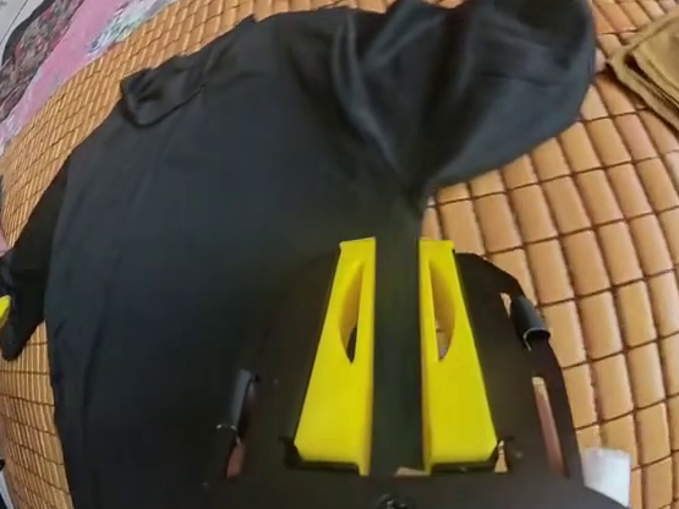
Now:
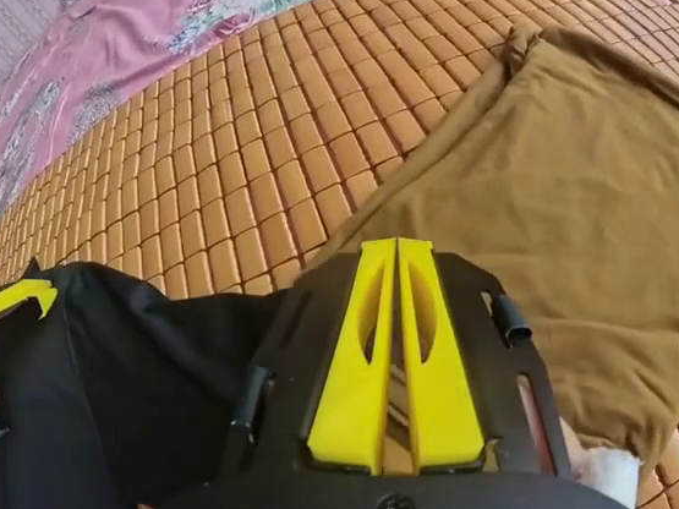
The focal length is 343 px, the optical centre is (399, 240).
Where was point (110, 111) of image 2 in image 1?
out of view
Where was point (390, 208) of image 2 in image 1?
out of view
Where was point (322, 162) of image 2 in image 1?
out of view
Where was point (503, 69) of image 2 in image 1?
out of view
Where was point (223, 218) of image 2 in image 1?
out of view
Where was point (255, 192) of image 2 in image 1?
out of view
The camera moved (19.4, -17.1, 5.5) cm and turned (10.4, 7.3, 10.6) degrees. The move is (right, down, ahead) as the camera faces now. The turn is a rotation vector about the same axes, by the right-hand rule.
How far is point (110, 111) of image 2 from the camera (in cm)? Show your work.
Same point in image 1: out of view, so can't triangulate
Depth by eye: about 35.3 cm
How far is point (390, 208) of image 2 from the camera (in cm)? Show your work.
Same point in image 1: out of view, so can't triangulate
Depth by eye: about 21.6 cm
